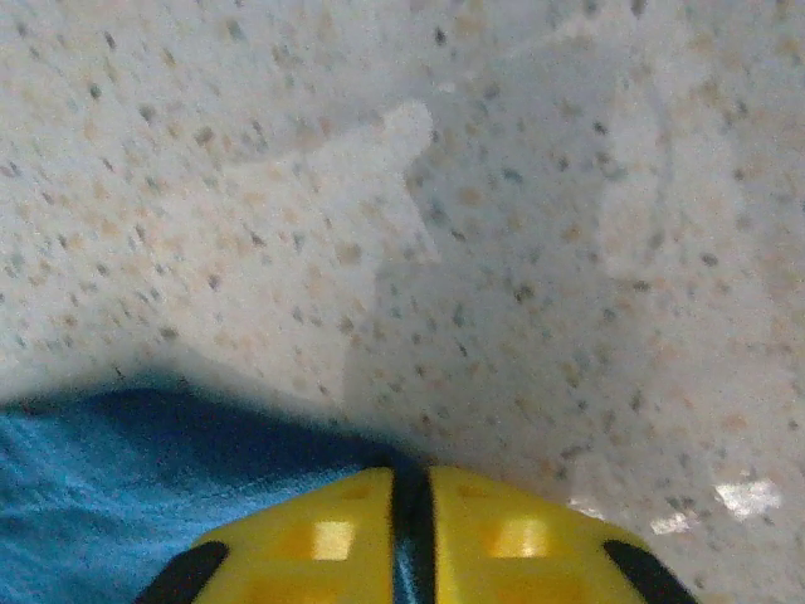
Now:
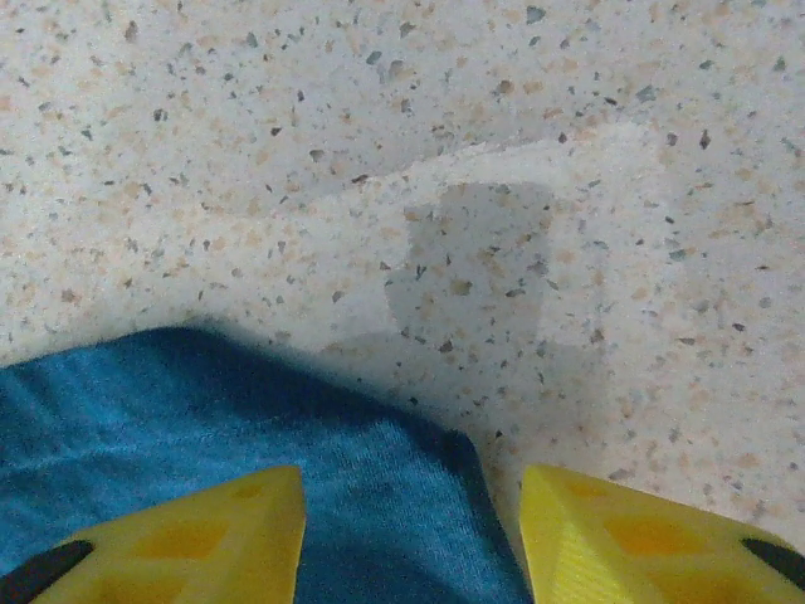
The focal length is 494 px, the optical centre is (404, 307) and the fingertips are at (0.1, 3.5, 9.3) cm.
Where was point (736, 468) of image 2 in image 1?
[720, 433]
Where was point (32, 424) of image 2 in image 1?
out of view
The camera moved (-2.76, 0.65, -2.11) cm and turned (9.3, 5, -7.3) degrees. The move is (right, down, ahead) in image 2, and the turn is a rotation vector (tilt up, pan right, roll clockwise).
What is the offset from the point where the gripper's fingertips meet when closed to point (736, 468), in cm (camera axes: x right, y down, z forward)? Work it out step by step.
Same point in image 1: (720, 433)
Lens distortion: small
With the camera's turn undone = (720, 433) rotated by (-9.3, -5, 7.3) degrees = (656, 552)
Parallax in y = 552 - 468 = 84 px
Pixels from centre = 552 - 307 = 245 px
Depth = (focal length * move down - pixels from centre * move ahead) / parallax = (494 * 0.65 - 245 * (-2.11)) / 84 = (321.1 - (-516.95)) / 84 = 838.05 / 84 = 10.0 cm
Right of the camera = (x - centre x) * depth / focal length = (736 - 404) * 10.0 / 494 = 6.7 cm
Down from the camera = (y - centre y) * depth / focal length = (468 - 307) * 10.0 / 494 = 3.3 cm
Offset = (right, down, depth) - fingertips = (6.7, 3.3, 10.0) - (0.1, 3.5, 9.3) = (6.6, -0.2, 0.7) cm
Between the fingers? no
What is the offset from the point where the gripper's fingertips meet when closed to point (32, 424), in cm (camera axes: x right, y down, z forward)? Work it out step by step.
Same point in image 1: out of view, so can't triangulate
Depth ~ 11.7 cm
Right of the camera = (x - centre x) * depth / focal length = (32 - 404) * 11.7 / 494 = -8.8 cm
Down from the camera = (y - centre y) * depth / focal length = (424 - 307) * 11.7 / 494 = 2.8 cm
Offset = (right, down, depth) - fingertips = (-8.8, 2.8, 11.7) - (0.1, 3.5, 9.3) = (-8.9, -0.7, 2.4) cm
Between the fingers? no
